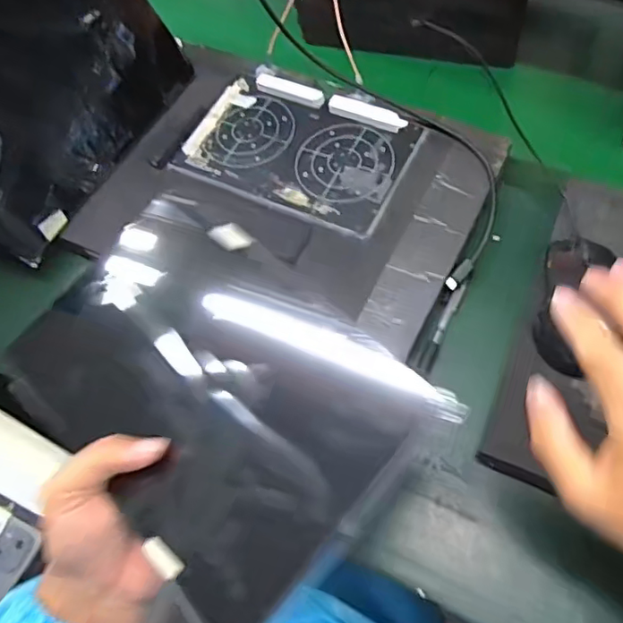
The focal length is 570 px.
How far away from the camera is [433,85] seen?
60.1 centimetres

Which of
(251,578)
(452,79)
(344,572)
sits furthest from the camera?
(452,79)

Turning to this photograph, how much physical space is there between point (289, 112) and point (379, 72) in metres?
0.11

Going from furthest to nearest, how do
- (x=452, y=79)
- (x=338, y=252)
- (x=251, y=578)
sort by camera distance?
1. (x=452, y=79)
2. (x=338, y=252)
3. (x=251, y=578)

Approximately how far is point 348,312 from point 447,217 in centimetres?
12.6

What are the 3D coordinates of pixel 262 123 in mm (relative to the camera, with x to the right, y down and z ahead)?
(-44, -182, 556)

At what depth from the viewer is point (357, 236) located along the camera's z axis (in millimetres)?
484

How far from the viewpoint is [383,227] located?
0.49 meters

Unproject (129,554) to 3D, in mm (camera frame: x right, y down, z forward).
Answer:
(-105, 143, 346)

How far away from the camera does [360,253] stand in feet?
1.56

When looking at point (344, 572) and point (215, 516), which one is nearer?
point (215, 516)

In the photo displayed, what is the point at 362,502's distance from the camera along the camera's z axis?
29.7cm

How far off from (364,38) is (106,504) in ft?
1.71

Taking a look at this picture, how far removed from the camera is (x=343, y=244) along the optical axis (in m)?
0.48

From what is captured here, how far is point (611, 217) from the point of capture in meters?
0.45

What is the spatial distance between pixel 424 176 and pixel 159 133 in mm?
266

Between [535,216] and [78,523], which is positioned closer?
[78,523]

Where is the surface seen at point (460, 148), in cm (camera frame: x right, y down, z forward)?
(13.8, -14.8, 50.6)

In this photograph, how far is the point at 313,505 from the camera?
303 mm

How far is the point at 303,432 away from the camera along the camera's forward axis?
323 mm

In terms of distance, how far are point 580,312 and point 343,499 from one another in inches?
6.44

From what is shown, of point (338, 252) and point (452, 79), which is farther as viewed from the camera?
point (452, 79)

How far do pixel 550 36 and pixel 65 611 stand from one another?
779 millimetres
